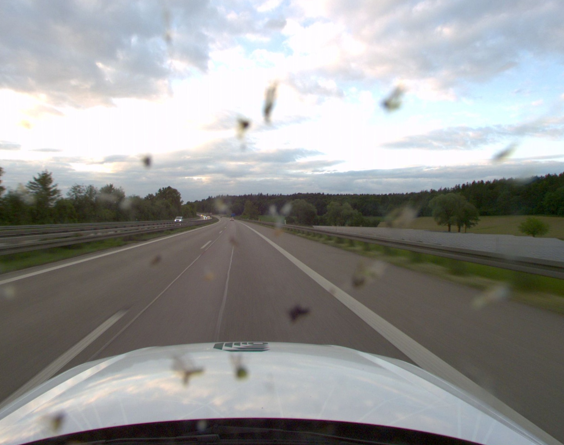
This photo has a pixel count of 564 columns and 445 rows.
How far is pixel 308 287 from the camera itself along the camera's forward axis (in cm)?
722

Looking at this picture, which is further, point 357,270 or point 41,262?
point 41,262

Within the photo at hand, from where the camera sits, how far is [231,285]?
7395mm

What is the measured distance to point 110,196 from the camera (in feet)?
235

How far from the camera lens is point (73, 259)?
1177 centimetres

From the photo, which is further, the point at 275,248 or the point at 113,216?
the point at 113,216

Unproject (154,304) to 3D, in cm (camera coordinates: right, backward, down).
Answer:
(-223, -553, 140)

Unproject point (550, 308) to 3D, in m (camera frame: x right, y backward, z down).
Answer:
(4.17, -5.96, 1.34)

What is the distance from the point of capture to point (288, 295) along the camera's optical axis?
653 cm

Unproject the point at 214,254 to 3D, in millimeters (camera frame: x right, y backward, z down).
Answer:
(-2848, -13430, 1295)

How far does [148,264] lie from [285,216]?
29375 millimetres

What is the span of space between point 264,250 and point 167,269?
618cm

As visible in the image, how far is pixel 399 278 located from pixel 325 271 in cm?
187

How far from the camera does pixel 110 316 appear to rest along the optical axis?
483cm

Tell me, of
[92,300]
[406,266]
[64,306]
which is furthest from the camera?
[406,266]

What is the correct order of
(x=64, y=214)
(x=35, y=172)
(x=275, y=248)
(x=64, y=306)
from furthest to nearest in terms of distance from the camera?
(x=64, y=214) → (x=35, y=172) → (x=275, y=248) → (x=64, y=306)

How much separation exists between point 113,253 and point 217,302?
978cm

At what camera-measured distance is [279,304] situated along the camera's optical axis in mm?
5790

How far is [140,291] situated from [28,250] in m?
7.62

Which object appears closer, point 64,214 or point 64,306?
point 64,306

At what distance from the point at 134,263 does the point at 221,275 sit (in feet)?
12.6

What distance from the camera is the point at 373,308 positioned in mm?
5671

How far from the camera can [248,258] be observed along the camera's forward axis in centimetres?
1227
